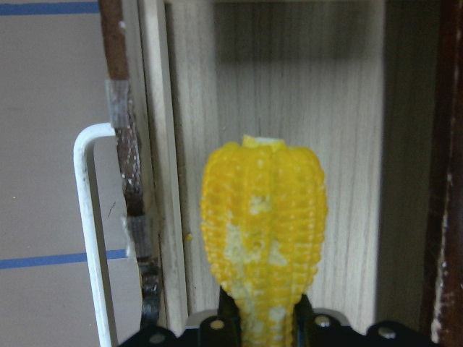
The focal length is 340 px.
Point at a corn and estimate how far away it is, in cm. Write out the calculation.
Location: (264, 223)
Edge pixels: (202, 236), (321, 248)
Apparent size = √((321 - 202)² + (248 - 236)²) = 120 px
True size ≈ 4.3 cm
Depth = focal length · true size / apparent size = 340 · 4.3 / 120 = 12.2 cm
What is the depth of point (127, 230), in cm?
13.6
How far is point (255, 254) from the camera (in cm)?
11.6
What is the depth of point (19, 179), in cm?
34.2
